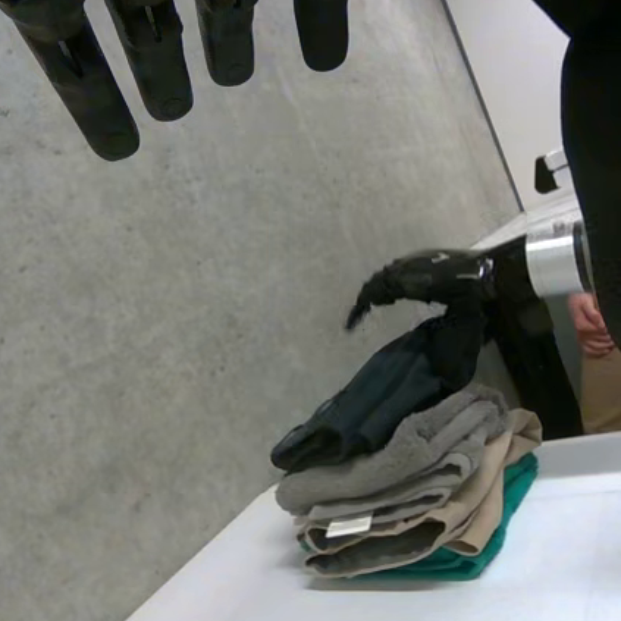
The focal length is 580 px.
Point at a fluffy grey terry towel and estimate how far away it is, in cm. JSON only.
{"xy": [429, 435], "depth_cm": 51.5}
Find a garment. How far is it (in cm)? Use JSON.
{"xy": [425, 366], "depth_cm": 58.2}
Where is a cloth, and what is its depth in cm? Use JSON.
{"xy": [395, 545], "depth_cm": 52.4}
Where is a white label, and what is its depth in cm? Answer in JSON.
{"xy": [341, 527], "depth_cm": 53.8}
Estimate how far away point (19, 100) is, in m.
0.778
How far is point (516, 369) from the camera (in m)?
1.863
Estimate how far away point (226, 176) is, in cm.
107.7
